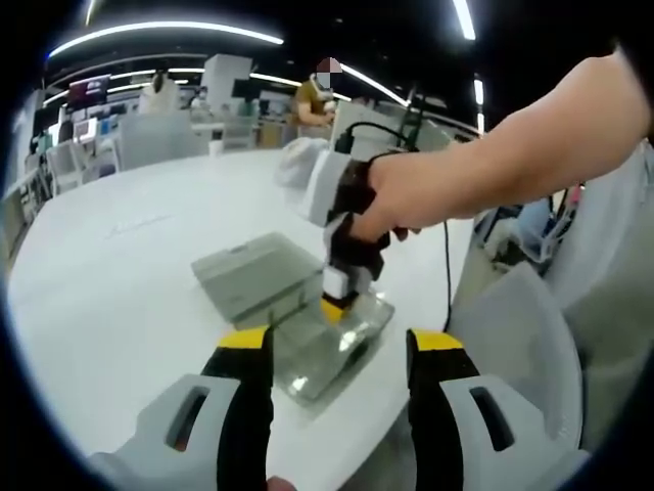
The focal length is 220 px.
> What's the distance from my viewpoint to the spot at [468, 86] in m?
2.941 m
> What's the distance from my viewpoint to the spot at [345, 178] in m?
0.173 m
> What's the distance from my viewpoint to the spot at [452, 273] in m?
0.453 m
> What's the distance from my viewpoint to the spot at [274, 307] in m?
0.248 m
